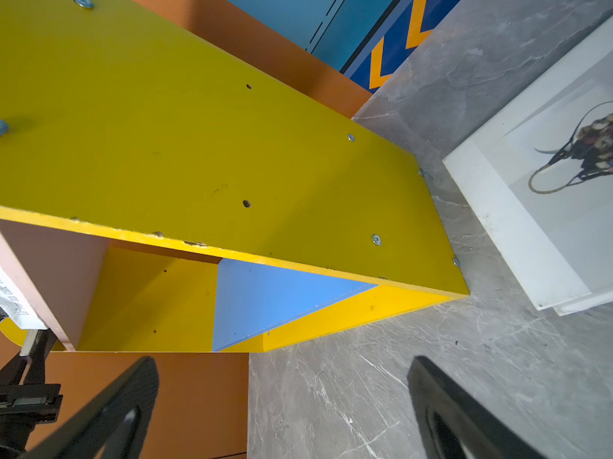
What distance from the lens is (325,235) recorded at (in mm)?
212

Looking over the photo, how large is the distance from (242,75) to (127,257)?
0.496 m

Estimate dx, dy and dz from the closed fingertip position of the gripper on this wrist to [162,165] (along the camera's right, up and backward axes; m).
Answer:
(-0.080, 0.086, -0.058)

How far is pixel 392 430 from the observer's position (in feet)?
1.156

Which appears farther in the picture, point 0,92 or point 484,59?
point 484,59

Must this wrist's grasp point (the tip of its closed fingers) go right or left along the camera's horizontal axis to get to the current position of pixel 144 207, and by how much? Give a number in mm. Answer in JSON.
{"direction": "left", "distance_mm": 80}

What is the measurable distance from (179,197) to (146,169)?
24mm

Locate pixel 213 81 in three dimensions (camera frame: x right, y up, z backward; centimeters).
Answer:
(-8.1, 12.0, -21.4)

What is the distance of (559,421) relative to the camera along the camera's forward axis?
239mm

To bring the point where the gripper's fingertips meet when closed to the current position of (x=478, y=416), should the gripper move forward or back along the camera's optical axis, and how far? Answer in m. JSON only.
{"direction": "back", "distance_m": 0.025}

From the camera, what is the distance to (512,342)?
27.2 centimetres

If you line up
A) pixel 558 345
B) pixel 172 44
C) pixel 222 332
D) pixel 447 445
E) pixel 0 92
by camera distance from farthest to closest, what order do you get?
pixel 222 332, pixel 558 345, pixel 172 44, pixel 0 92, pixel 447 445

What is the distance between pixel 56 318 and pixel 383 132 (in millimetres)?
519

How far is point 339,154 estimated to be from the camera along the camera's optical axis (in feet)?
0.918

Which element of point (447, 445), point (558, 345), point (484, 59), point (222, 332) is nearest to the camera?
point (447, 445)

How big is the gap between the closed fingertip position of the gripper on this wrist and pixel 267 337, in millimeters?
598

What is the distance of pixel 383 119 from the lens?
47.1 cm

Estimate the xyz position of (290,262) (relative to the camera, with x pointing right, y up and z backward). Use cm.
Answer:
(-1.2, -2.2, -18.2)

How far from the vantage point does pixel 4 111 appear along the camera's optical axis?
0.370 feet

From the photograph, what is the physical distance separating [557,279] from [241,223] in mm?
245

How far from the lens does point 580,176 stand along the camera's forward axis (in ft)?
0.728

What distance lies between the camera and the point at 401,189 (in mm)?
326

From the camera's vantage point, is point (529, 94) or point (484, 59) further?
point (484, 59)

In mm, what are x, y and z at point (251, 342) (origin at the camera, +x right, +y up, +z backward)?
(-141, -263, -639)

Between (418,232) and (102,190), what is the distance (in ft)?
0.957

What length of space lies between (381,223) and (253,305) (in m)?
0.272

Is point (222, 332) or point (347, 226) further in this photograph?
point (222, 332)
